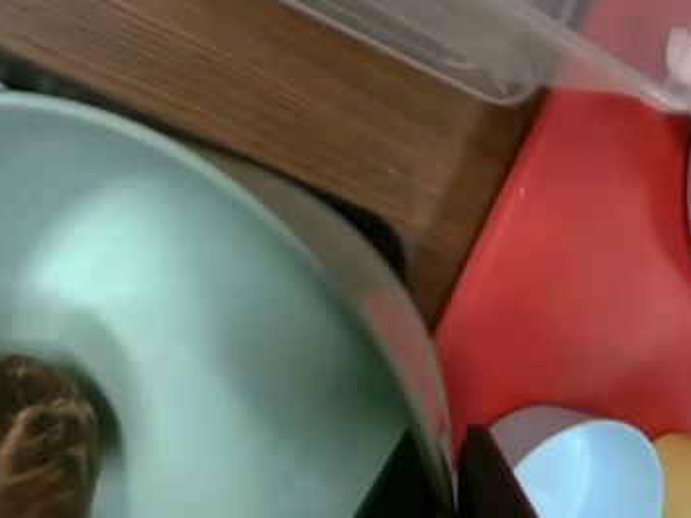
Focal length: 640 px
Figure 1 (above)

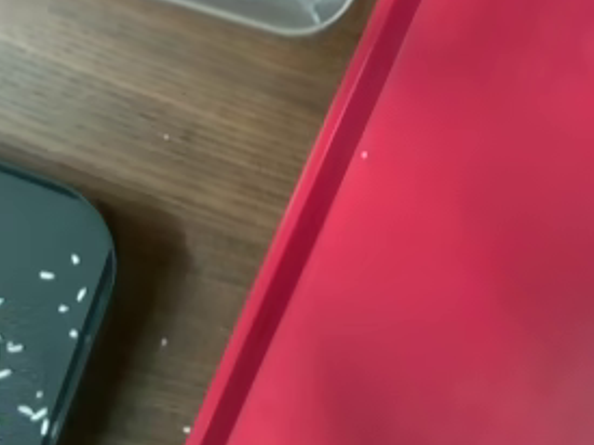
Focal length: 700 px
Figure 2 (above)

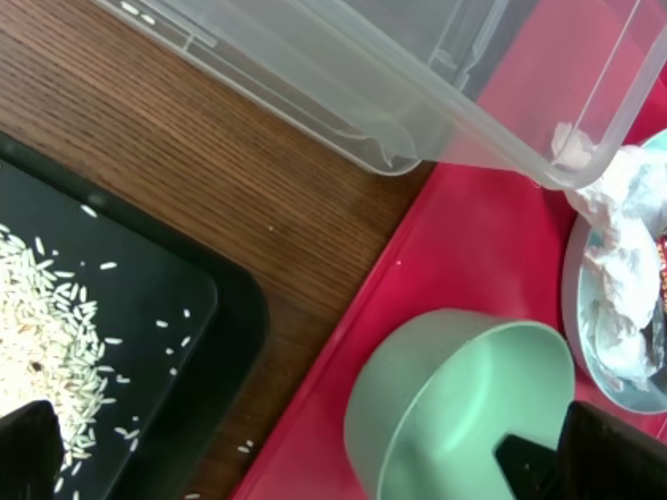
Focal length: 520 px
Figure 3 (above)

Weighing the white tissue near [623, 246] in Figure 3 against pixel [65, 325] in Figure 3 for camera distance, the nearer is pixel [65, 325] in Figure 3.
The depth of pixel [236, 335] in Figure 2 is 243 mm.
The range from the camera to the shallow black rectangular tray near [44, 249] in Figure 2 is 245 mm.
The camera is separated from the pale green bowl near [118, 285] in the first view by 152 mm.
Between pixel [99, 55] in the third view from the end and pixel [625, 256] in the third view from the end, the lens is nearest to pixel [99, 55] in the third view from the end.
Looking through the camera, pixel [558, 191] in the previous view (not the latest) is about 252 mm away.
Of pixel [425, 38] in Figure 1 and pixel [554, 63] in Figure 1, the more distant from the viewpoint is pixel [425, 38] in Figure 1.
